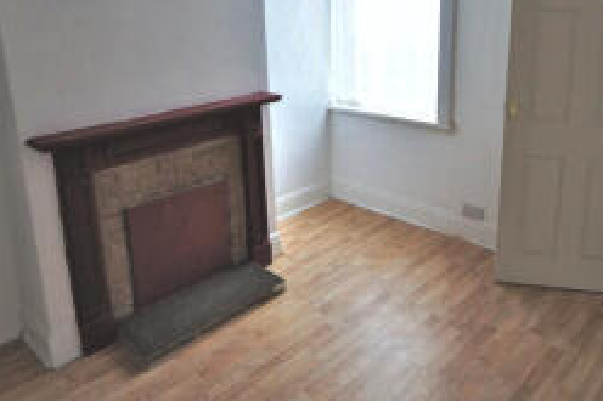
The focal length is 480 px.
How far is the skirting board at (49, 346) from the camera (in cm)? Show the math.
Edges: (21, 340), (81, 353)
Actual size ≈ 30.0 cm
Size in the image = √((81 - 21)² + (353 - 340)²) = 61 px
Depth = focal length × actual size / size in the image = 480 × 30.0 / 61 = 236.1 cm
